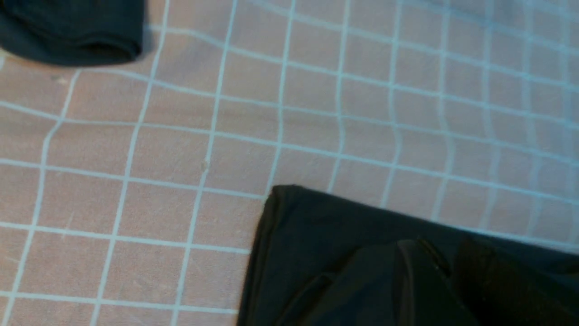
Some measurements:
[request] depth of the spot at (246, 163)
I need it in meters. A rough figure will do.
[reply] 0.29 m
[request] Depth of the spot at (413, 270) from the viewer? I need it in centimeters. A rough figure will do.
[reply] 10 cm
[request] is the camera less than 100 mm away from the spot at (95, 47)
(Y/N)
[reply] N
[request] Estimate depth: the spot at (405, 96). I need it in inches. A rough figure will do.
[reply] 14 in
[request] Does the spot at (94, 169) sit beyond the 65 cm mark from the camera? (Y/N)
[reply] N
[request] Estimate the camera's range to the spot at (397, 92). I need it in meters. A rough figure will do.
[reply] 0.35 m
